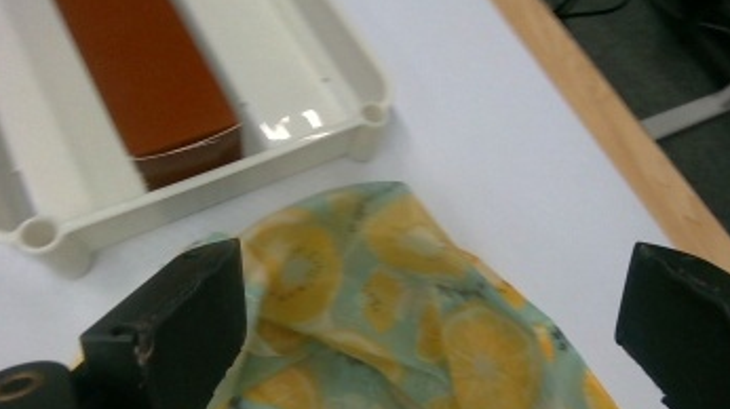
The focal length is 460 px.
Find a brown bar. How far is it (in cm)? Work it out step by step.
Location: (174, 117)
Opposite edges: (103, 96), (196, 51)
Apparent size = sqrt((196 - 103)^2 + (96 - 51)^2) = 103 px
Actual size ≈ 4.5 cm
Distance = focal length * actual size / apparent size = 460 * 4.5 / 103 = 20.1 cm
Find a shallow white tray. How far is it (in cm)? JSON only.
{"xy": [43, 186], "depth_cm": 22.6}
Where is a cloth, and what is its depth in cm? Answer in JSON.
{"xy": [414, 388], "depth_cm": 21.0}
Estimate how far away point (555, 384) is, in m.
0.172
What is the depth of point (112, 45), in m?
0.200
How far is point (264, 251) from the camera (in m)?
0.159
